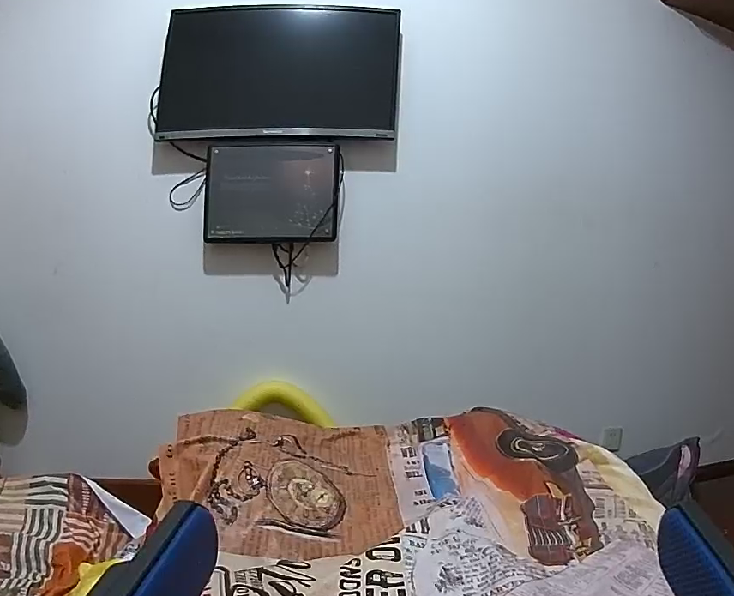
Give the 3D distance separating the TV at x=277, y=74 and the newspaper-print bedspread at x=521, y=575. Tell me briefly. From the TV at x=277, y=74 to the newspaper-print bedspread at x=521, y=575 it is 145.9 centimetres.
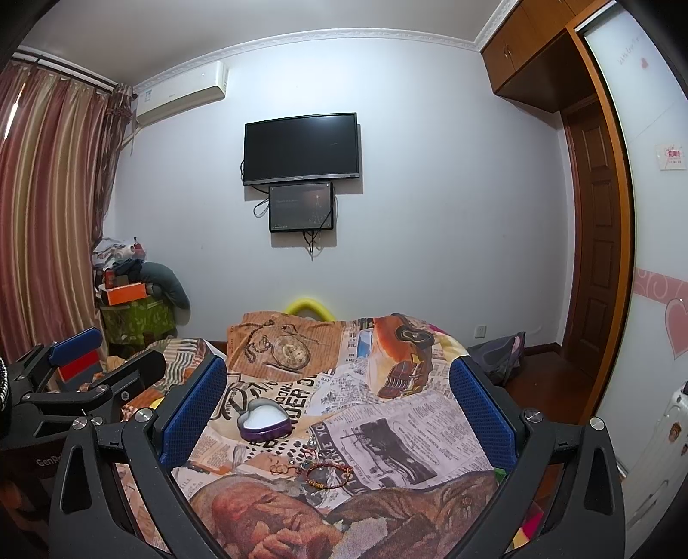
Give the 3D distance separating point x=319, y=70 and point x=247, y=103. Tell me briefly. From point x=319, y=70 to point x=247, y=103 it is 55.4 centimetres.
